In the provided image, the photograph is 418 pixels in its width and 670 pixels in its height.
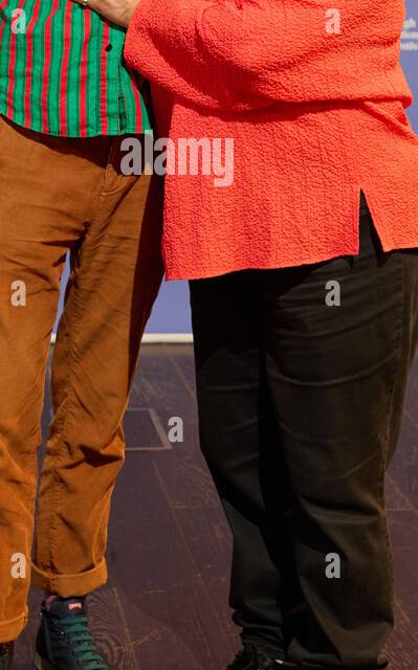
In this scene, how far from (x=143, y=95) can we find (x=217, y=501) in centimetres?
132

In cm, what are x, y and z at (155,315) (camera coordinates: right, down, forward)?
(-16, -6, 458)

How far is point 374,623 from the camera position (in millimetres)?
2292

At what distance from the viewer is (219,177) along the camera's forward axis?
2.13m

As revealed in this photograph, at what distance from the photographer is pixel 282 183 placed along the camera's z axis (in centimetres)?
210

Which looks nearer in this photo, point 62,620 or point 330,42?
point 330,42

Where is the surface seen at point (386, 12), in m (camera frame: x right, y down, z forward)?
(0.24, -0.44, 2.07)

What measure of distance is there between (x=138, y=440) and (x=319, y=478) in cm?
155

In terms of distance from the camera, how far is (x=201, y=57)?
2.07 metres

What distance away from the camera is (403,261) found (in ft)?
7.05

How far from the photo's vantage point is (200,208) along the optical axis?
214 centimetres

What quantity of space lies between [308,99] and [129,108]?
309mm

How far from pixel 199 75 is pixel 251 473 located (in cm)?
63

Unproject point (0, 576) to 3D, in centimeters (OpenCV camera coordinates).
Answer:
(-32, 37, 237)

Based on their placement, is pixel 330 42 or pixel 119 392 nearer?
pixel 330 42

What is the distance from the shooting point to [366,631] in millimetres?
2288

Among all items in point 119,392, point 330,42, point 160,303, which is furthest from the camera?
point 160,303

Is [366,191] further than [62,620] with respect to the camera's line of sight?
No

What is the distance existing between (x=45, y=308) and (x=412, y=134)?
621 mm

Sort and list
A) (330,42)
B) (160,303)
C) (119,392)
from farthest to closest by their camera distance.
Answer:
(160,303), (119,392), (330,42)

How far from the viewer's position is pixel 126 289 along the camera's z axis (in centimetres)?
237

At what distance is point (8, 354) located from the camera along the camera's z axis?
90.6 inches

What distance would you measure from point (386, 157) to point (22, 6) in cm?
59
